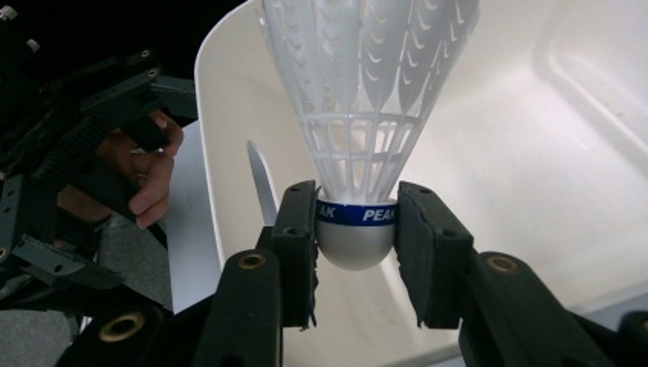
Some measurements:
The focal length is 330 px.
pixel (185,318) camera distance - 6.3 cm
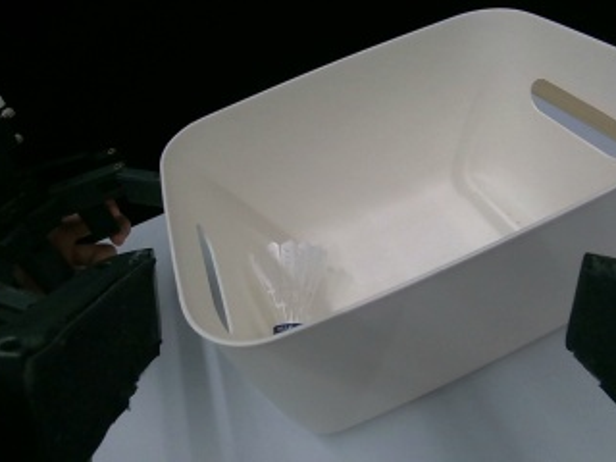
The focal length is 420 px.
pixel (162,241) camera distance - 43.2 cm
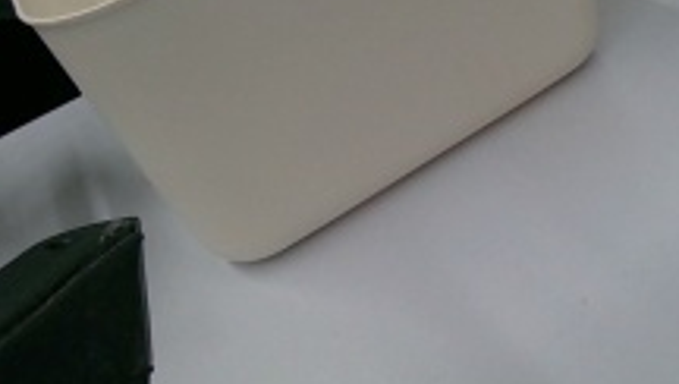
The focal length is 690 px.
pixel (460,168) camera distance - 33.9 cm
